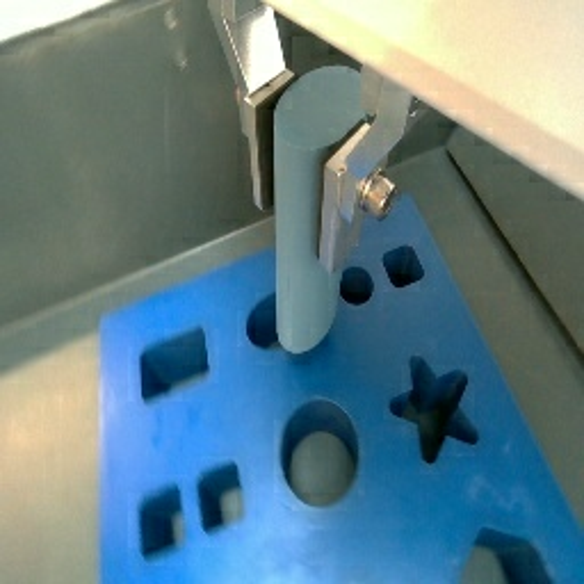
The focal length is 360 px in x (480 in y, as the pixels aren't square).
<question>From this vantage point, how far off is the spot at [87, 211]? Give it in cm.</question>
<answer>Roughly 28.3 cm.</answer>
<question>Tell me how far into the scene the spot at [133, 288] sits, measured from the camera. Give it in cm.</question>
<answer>Roughly 31.3 cm.</answer>
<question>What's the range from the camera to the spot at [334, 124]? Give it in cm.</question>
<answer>Roughly 11.9 cm.</answer>
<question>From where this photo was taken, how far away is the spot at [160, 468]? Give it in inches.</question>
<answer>Roughly 7.8 in.</answer>
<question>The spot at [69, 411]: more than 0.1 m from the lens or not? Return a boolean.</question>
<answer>True</answer>
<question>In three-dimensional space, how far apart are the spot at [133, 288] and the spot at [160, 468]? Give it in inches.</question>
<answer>Roughly 6.0 in.</answer>
